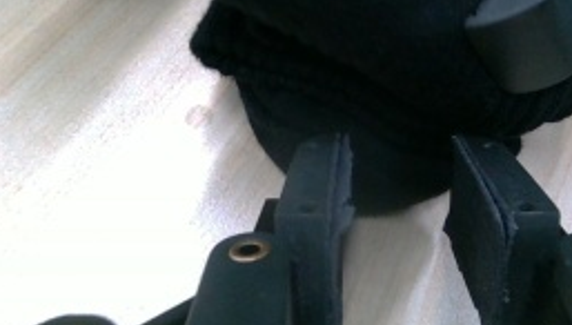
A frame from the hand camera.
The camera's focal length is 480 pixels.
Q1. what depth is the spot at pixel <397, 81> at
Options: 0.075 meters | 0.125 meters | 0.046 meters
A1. 0.075 meters

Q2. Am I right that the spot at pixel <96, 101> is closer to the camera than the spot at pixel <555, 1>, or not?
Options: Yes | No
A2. No

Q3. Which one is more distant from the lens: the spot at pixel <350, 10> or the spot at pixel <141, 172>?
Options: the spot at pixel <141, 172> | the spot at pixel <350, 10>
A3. the spot at pixel <141, 172>

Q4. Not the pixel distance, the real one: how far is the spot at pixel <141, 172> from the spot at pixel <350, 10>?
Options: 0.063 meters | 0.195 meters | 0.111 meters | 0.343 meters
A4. 0.063 meters

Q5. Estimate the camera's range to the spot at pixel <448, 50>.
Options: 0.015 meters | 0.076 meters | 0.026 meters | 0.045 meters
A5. 0.076 meters

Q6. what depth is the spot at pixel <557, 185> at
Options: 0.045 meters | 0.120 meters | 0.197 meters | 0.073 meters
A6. 0.120 meters

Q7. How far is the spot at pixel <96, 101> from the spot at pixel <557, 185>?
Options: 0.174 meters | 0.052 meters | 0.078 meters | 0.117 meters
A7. 0.117 meters

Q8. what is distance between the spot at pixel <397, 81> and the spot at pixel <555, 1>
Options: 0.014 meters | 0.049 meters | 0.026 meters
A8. 0.026 meters

